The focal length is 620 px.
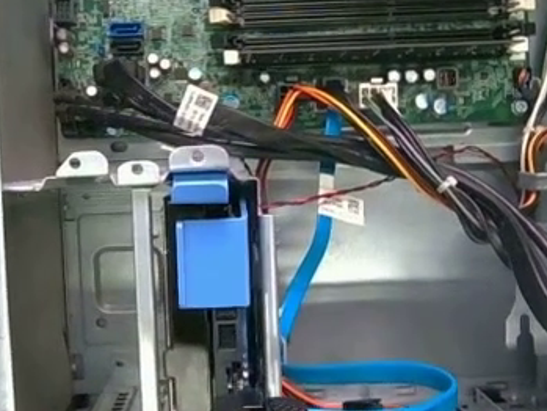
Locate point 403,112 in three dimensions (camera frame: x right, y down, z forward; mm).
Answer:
(67, -48, 327)

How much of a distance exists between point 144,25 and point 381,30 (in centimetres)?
12.1

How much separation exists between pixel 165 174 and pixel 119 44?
15.2cm

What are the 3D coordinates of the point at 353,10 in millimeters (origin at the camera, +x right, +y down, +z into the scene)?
(40, -98, 314)

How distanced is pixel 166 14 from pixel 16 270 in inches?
6.01

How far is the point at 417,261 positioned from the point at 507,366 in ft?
0.25

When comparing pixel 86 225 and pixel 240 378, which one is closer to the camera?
pixel 240 378

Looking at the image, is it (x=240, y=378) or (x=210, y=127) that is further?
(x=210, y=127)

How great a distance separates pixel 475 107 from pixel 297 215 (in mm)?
109

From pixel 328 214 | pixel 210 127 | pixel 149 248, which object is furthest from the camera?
pixel 328 214

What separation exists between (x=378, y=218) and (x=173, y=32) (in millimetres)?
150

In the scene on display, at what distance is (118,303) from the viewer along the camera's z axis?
33.6cm

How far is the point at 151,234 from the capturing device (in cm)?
18.5

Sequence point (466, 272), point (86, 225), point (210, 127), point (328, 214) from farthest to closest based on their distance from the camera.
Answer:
point (466, 272) > point (86, 225) > point (328, 214) > point (210, 127)

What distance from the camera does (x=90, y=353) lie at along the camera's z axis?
33.6cm

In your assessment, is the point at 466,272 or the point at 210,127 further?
the point at 466,272

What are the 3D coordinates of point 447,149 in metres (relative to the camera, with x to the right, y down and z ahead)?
(0.091, -0.029, 0.337)

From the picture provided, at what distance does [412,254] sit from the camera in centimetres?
35.3

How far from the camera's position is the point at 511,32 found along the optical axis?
0.31 metres

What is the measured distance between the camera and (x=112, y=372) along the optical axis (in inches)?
13.29

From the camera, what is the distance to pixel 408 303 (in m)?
0.35

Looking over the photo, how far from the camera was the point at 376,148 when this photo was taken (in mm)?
276

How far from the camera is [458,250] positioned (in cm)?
35.5
